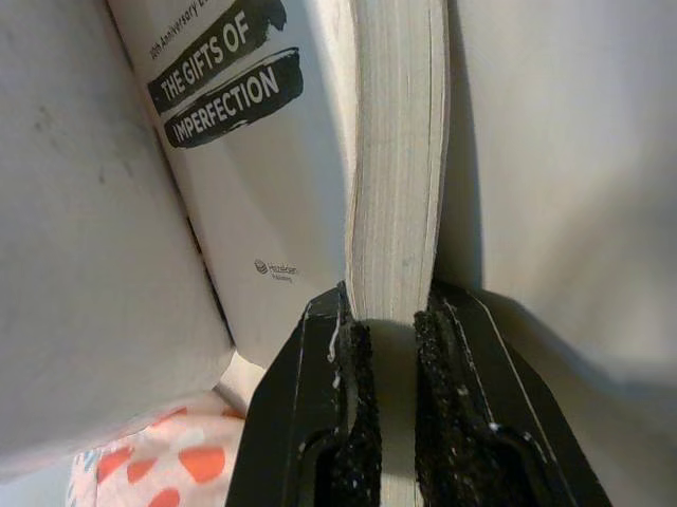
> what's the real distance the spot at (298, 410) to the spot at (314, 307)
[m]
Close to 0.024 metres.
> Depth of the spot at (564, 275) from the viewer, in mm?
About 76 millimetres from the camera.
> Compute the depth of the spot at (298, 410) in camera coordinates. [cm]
Around 6.4 centimetres.
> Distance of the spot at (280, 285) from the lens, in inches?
Its depth is about 5.0 inches.
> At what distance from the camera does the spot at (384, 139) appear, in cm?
It's about 7.4 centimetres away.
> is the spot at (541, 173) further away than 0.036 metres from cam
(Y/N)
Y.
